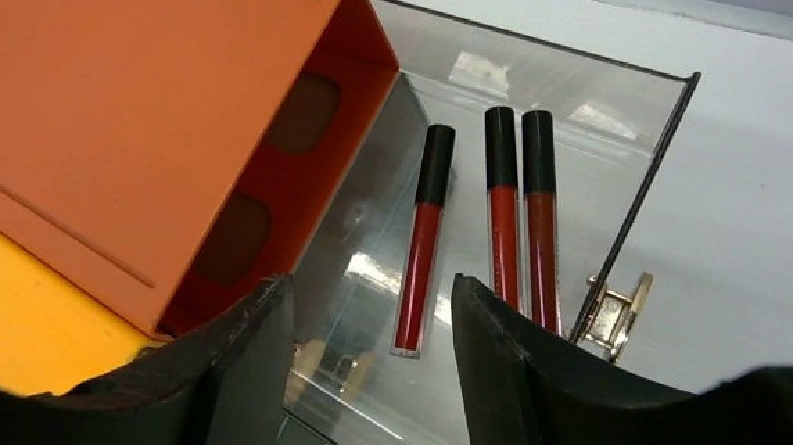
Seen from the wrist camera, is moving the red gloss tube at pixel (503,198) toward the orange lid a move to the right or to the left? left
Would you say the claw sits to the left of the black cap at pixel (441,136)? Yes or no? Yes
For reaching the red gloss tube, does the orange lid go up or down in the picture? down
